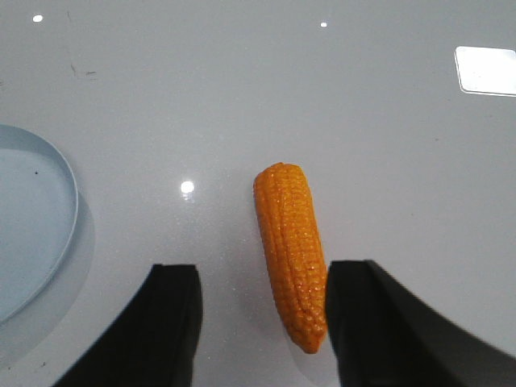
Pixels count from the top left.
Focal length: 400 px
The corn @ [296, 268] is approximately 1.5 inches in width.
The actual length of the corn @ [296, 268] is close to 5.3 inches.
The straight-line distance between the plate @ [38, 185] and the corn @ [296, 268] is 9.5 inches.
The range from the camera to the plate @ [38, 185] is 13.8 inches.
